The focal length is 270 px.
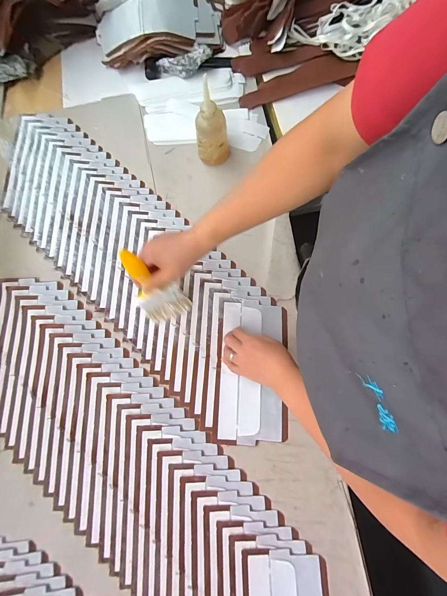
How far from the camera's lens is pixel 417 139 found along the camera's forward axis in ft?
0.510

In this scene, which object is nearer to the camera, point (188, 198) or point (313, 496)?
point (313, 496)

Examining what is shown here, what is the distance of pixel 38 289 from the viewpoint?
52.1 centimetres

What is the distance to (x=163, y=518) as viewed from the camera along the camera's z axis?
1.390 feet

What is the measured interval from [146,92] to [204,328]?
0.572 meters

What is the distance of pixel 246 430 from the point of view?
0.455 meters

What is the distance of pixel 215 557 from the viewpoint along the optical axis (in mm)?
412

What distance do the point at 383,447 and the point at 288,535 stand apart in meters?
0.366

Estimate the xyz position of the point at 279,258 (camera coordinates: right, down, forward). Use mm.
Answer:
(107, -75, 524)

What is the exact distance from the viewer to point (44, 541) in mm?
423

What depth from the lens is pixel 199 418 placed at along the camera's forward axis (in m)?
0.464

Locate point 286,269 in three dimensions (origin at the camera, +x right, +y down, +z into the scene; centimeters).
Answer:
(12.0, -5.5, 52.0)

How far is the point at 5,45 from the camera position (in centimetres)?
59.9

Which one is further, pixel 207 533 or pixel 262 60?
pixel 262 60

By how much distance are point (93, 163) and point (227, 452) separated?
63.9 cm

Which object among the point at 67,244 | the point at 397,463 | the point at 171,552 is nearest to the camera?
the point at 397,463

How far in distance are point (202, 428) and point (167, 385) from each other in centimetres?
9.5

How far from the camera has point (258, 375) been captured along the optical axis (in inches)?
16.19

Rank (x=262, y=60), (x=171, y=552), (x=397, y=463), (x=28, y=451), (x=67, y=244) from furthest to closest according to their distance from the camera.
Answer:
(x=262, y=60)
(x=67, y=244)
(x=28, y=451)
(x=171, y=552)
(x=397, y=463)

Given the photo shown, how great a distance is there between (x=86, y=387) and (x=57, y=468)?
0.130 metres

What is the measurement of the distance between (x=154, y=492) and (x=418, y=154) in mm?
527

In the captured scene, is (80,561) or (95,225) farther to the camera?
(95,225)

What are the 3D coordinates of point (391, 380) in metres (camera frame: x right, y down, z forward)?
(0.104, 0.051, 0.168)
